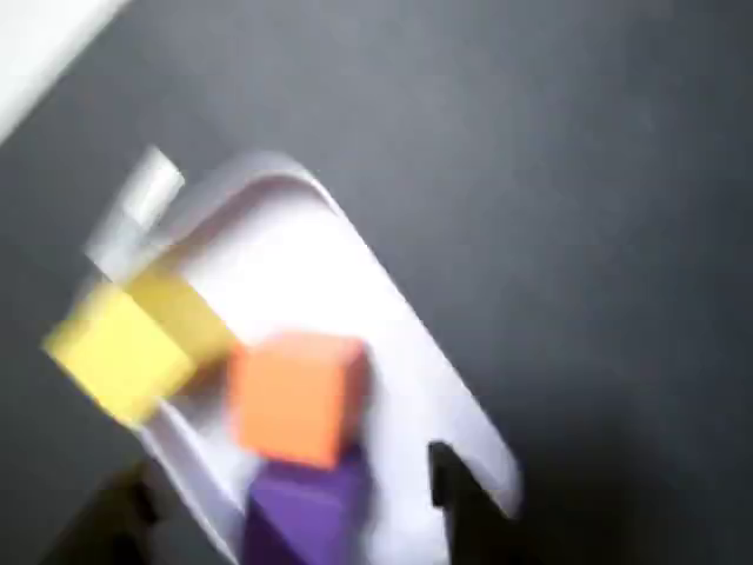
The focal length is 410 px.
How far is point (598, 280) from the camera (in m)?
0.112
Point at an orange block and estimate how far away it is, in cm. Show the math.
Pixel: (299, 383)
Edge pixels: (287, 460), (303, 332)
Span in pixels = √((303 - 287)² + (460 - 332)²) = 129 px
True span ≈ 3.4 cm
Distance = focal length · true span / span in pixels = 410 · 3.4 / 129 = 10.8 cm
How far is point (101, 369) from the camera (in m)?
0.113
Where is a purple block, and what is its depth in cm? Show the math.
Pixel: (314, 506)
Edge pixels: (267, 520), (365, 503)
Span in pixels = √((365 - 267)² + (520 - 503)²) = 99 px
True span ≈ 2.7 cm
Distance = focal length · true span / span in pixels = 410 · 2.7 / 99 = 11.2 cm
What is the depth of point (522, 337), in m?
0.117
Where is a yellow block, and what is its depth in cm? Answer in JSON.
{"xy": [132, 346], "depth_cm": 11.1}
